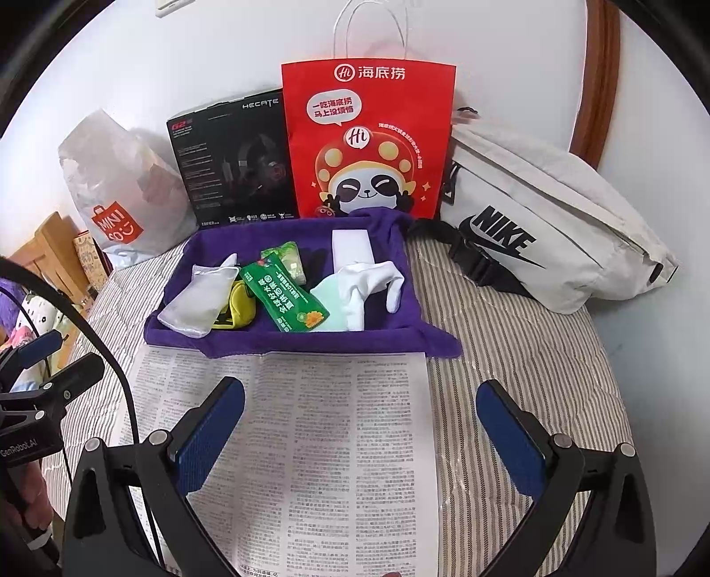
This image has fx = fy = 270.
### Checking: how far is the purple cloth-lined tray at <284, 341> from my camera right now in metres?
0.28

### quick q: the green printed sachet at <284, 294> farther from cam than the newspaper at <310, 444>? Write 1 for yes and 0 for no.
1

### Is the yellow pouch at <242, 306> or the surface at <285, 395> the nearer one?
surface at <285, 395>

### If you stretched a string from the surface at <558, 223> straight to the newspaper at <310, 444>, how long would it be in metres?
0.37

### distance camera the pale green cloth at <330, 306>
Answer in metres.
0.31

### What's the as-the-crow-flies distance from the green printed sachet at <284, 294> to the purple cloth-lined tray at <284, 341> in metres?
0.06

